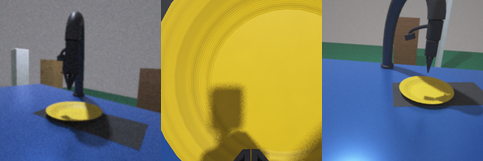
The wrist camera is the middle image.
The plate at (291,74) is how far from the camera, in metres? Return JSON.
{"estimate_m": 0.26}

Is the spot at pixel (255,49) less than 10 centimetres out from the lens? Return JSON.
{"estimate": false}

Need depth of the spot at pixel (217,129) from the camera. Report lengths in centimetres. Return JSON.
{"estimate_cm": 28}

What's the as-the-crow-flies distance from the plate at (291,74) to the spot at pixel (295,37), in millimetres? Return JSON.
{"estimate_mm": 38}

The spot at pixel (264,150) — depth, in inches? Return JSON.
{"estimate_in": 11}

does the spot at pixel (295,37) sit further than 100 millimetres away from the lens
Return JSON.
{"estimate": true}

